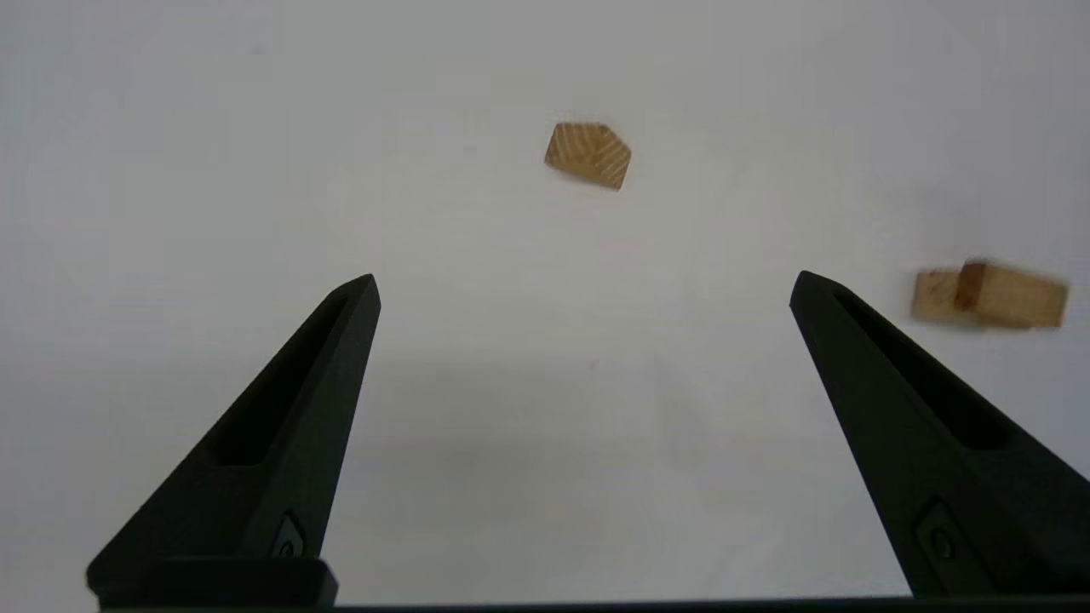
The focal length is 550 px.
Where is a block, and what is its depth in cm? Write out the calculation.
Location: (588, 151)
Endpoints: (552, 137), (628, 164)
Apparent size = √((628 - 552)² + (164 - 137)²) = 81 px
Real size ≈ 4.7 cm
Distance = focal length × real size / apparent size = 550 × 4.7 / 81 = 31.9 cm
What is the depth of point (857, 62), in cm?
35.1
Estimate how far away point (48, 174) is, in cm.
27.6
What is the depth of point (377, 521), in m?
0.306
